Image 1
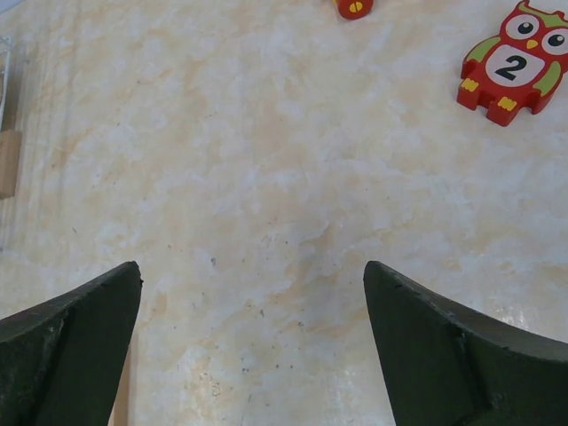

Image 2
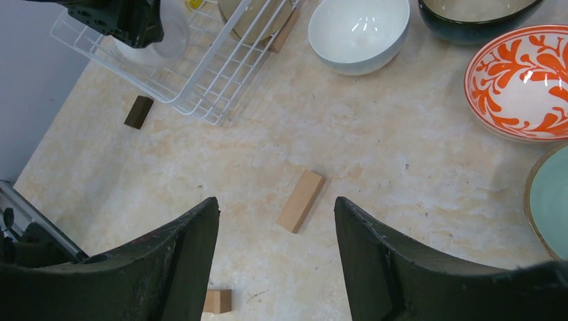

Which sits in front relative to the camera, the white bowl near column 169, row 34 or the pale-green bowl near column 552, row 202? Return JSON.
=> {"value": "pale-green bowl"}
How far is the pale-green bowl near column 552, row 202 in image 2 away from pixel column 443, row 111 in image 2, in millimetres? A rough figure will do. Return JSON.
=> {"value_mm": 134}
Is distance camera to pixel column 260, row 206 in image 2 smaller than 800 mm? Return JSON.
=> {"value": true}
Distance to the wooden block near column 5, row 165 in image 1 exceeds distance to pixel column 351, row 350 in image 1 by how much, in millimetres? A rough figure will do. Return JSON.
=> {"value_mm": 149}
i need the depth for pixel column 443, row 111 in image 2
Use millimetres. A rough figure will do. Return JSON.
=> {"value_mm": 328}
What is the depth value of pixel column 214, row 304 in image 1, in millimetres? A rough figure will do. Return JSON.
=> {"value_mm": 286}
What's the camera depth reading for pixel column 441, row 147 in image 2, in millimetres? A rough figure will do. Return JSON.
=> {"value_mm": 316}
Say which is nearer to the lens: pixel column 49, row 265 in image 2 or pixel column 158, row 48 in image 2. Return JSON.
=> {"value": "pixel column 158, row 48 in image 2"}
